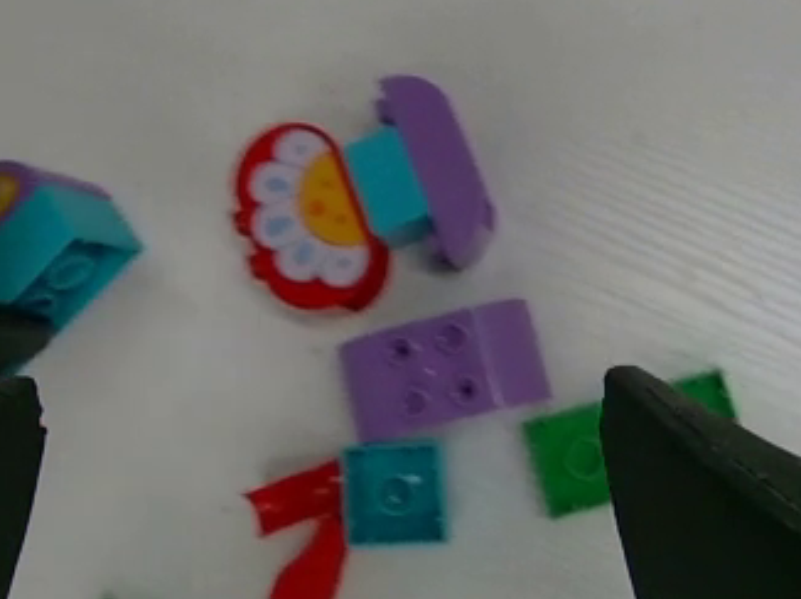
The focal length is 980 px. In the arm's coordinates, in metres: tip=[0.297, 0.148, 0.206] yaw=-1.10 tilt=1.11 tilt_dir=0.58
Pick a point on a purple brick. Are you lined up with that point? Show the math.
Purple brick: at (416, 376)
Spot straight below the gripper: (462, 440)
Error right in the picture ≈ -0.008 m
Error up in the picture ≈ 0.017 m
Picture right, in the arm's axes = (cos(yaw), sin(yaw)) = (cos(-1.10), sin(-1.10)) = (0.454, -0.891)
Picture up, in the arm's axes = (-sin(yaw), cos(yaw)) = (0.891, 0.454)
Move = error right × picture right + error up × picture up = -0.008 × (0.454, -0.891) + 0.017 × (0.891, 0.454) = (0.012, 0.015) m
Goal = tip + move = (0.297, 0.148) + (0.012, 0.015) = (0.309, 0.163) m
Length of the move = √(0.012² + 0.015²) = 0.019 m
Lined up (within 0.02 m)? 0.019 < 0.02, so yes
